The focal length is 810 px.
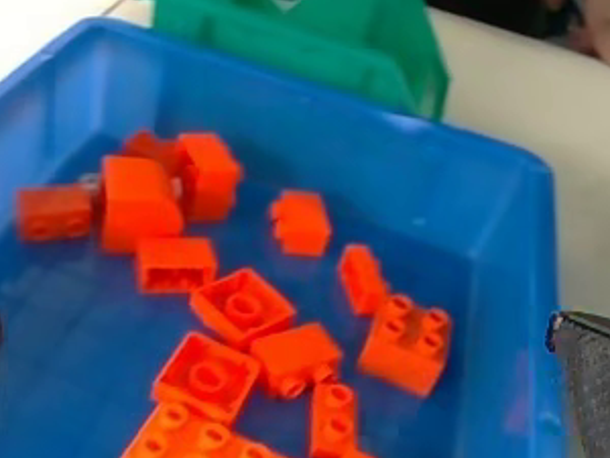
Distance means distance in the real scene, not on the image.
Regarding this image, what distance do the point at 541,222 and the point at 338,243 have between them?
0.090 m

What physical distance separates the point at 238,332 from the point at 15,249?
0.098 metres

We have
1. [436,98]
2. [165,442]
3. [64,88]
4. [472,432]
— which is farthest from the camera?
[436,98]

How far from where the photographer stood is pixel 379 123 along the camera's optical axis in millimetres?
379

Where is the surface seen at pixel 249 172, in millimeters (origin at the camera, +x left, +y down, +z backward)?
(28, -27, -398)

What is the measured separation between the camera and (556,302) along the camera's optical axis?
294mm

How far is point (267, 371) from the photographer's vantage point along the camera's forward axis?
0.933 ft

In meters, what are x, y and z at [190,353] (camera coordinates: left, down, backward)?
(0.041, 0.045, -0.282)

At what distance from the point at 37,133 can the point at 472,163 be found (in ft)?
0.644

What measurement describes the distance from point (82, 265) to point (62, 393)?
0.219 ft

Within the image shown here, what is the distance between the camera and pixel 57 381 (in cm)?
26.8

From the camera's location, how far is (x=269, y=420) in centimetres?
27.8

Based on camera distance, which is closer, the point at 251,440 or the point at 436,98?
the point at 251,440

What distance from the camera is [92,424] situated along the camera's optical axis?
10.16 inches

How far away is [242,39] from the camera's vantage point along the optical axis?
396 millimetres

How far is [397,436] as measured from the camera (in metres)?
0.290

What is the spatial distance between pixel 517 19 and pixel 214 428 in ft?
1.963

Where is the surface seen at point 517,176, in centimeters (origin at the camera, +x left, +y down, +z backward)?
(-9.4, -2.3, -37.6)

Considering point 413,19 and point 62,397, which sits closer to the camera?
point 62,397

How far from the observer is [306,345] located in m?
0.296

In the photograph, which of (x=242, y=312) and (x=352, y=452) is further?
(x=242, y=312)

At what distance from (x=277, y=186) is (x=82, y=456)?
0.186 meters

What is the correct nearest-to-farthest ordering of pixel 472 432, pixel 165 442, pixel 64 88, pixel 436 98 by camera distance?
pixel 165 442, pixel 472 432, pixel 64 88, pixel 436 98
